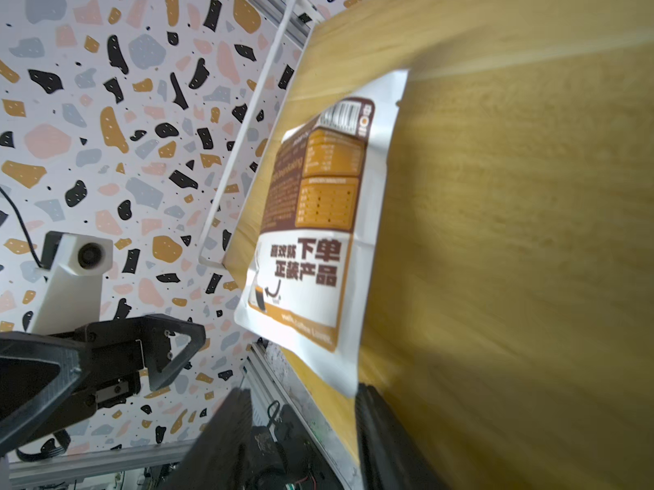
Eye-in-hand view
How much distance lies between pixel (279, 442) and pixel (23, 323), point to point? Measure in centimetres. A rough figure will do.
53 cm or so.
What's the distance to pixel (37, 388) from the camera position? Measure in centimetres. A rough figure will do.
Around 14 cm.
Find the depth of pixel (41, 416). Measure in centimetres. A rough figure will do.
It's roughly 13 cm from the lens.
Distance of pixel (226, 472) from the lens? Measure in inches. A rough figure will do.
Roughly 3 in from the viewpoint.
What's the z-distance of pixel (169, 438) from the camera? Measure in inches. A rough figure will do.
Depth: 28 in.
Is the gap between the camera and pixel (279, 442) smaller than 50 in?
Yes
